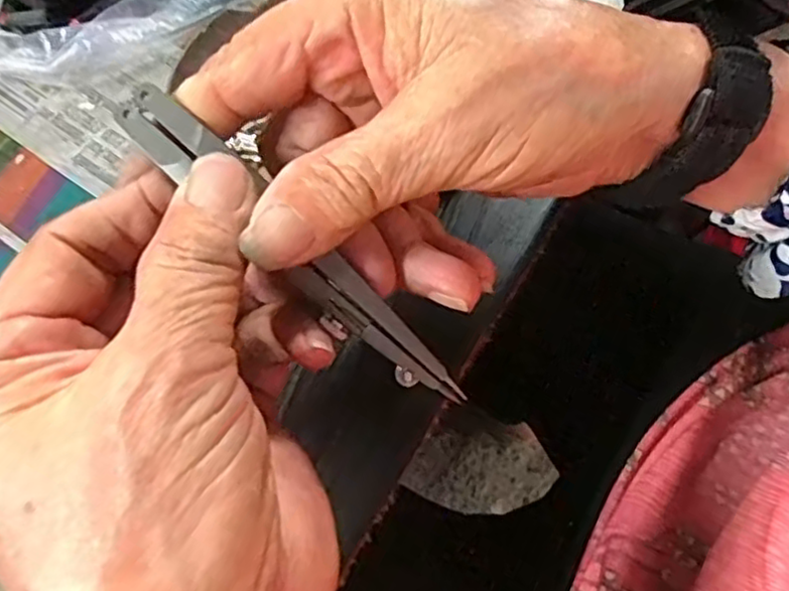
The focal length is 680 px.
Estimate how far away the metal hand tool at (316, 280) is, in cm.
16.8
